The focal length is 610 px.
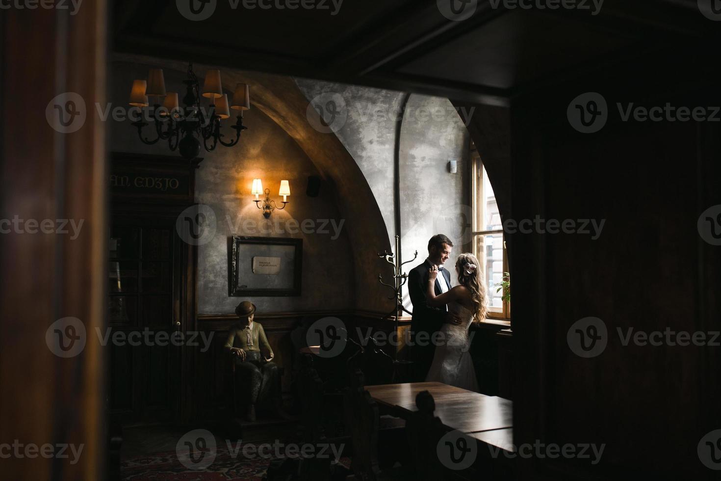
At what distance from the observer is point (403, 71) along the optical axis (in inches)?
79.7

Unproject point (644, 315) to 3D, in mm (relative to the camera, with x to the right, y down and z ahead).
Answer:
(832, 221, 1794)

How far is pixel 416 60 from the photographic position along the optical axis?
189 cm

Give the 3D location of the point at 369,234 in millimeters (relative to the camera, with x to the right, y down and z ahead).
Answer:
(109, -68, 7359)

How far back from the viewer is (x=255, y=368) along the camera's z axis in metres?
6.73

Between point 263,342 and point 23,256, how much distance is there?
271 inches

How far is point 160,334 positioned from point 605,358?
237 inches

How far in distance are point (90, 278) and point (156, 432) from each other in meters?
7.17

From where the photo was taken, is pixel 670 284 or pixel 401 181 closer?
pixel 670 284

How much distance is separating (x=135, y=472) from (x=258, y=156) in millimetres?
3777

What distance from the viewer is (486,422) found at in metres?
3.08

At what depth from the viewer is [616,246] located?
1.88 meters

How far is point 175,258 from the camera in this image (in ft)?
23.3

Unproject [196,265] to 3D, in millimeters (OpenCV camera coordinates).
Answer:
(-1909, 289, 7137)

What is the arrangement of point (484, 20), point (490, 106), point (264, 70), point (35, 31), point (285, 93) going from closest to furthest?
point (35, 31) < point (484, 20) < point (264, 70) < point (490, 106) < point (285, 93)

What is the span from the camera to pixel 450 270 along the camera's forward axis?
6.99 metres

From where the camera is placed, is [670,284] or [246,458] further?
[246,458]

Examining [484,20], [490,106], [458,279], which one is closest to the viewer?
[484,20]

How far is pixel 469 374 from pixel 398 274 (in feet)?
5.68

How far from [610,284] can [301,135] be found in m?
5.91

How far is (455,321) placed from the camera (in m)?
5.09

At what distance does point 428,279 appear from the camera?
5.58m

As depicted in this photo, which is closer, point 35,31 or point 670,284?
point 35,31
